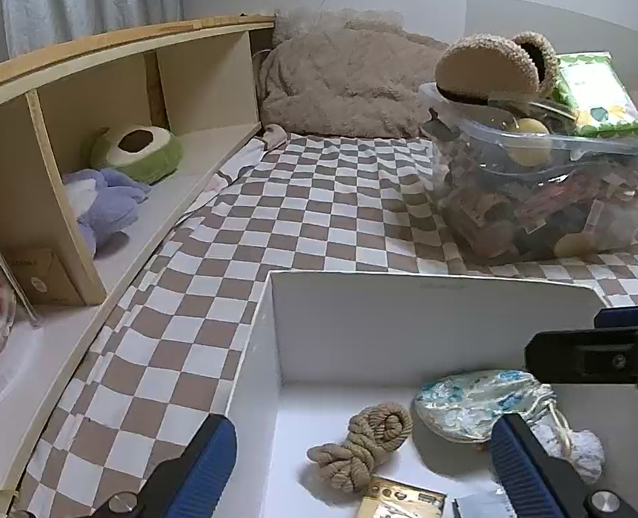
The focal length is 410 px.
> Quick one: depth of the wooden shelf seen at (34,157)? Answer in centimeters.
31.1 cm
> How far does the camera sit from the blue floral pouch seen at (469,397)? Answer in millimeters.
292 mm
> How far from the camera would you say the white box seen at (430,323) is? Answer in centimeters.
30.2 cm
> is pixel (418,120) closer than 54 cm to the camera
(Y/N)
N
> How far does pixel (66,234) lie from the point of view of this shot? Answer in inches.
14.2 in
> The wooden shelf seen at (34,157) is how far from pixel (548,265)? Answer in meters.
0.641 m
